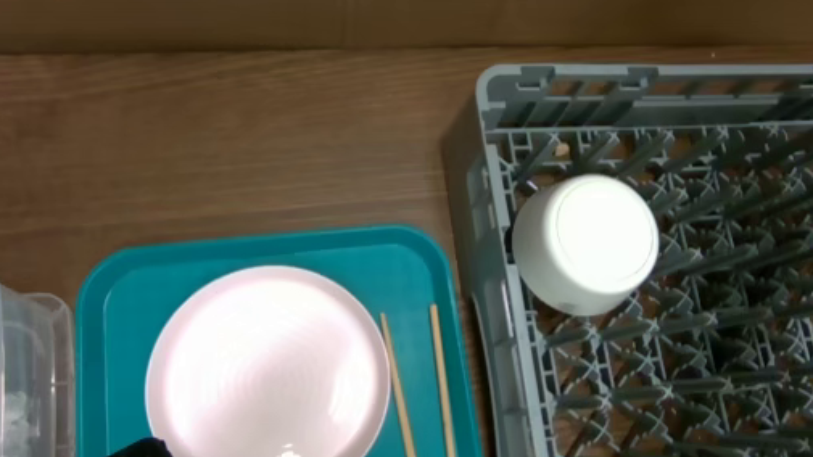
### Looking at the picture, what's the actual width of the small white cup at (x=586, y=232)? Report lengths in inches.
Around 4.4 inches, I'd say.

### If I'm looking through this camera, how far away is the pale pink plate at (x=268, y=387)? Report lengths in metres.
Approximately 0.425 metres.

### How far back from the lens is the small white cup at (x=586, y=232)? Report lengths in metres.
Around 0.400 metres.

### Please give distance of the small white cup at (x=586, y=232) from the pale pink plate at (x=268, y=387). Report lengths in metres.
Looks like 0.281 metres.

